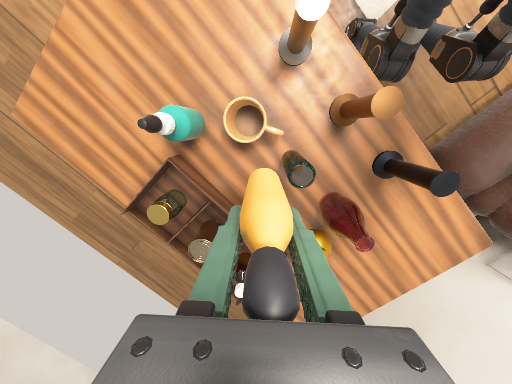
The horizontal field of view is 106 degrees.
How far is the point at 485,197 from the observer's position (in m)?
0.900

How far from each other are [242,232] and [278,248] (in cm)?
2.9

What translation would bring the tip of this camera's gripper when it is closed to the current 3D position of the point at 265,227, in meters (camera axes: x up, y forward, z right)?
(0.002, -0.069, -0.002)

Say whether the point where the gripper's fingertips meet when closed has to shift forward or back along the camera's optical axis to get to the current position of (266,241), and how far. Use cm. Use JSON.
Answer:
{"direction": "back", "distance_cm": 7.6}

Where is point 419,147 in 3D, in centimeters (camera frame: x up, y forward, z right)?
(9.2, 39.8, 33.9)

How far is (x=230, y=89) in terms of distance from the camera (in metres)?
0.380

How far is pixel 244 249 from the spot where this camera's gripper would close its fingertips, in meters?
0.360

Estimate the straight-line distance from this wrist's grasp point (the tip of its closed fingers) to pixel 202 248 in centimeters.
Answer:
28.8

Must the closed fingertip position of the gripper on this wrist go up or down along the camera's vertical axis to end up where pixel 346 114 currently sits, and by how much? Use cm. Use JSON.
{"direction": "up", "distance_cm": 15.8}

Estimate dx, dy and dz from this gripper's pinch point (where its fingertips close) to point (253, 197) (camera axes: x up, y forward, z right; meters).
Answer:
(0.017, -0.043, -0.009)

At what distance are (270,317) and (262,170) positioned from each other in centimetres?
15.1

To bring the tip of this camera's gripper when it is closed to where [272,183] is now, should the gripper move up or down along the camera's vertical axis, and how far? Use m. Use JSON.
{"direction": "up", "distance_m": 0.027}

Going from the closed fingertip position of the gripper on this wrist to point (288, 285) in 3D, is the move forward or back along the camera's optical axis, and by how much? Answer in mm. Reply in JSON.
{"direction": "back", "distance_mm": 103}

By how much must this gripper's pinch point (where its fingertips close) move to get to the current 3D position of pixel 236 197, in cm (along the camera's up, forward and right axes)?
(0.7, 28.9, -5.3)

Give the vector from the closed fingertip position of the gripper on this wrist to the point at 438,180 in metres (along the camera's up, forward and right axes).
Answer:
(0.037, 0.107, 0.254)

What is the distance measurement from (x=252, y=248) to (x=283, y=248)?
0.050ft

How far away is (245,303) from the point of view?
64 mm

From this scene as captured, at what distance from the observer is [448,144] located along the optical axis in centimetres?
93.0

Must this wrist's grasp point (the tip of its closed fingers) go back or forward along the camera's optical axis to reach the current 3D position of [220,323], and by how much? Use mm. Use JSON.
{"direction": "back", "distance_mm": 113}

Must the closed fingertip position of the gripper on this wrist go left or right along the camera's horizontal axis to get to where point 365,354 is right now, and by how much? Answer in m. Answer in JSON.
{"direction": "right", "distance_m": 0.020}
